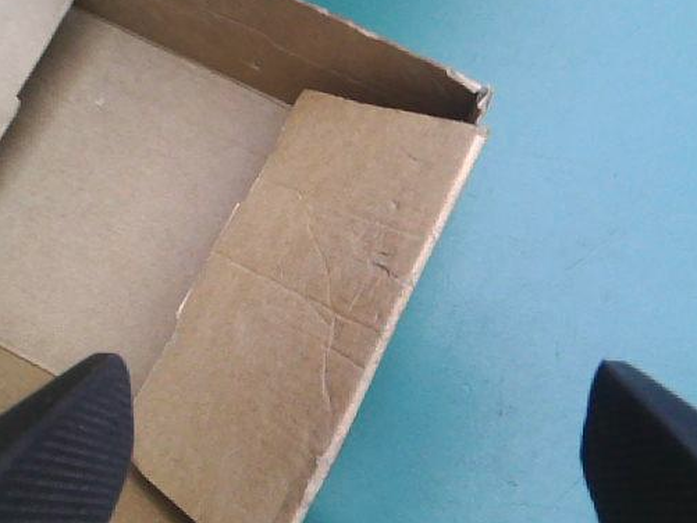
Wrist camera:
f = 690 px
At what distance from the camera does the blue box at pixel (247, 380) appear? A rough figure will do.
blue box not visible
What distance is there between the box at pixel (91, 174) and the point at (313, 399)? A rough figure will do.
approximately 0.19 metres
